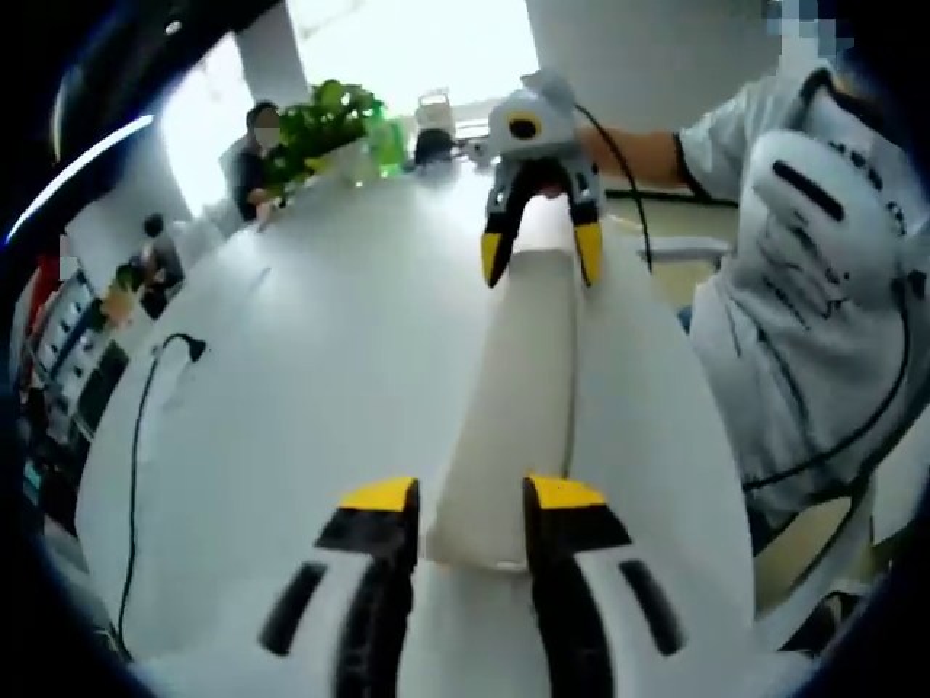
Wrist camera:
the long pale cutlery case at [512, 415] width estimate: 6 cm.
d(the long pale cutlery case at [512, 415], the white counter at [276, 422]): 20 cm.
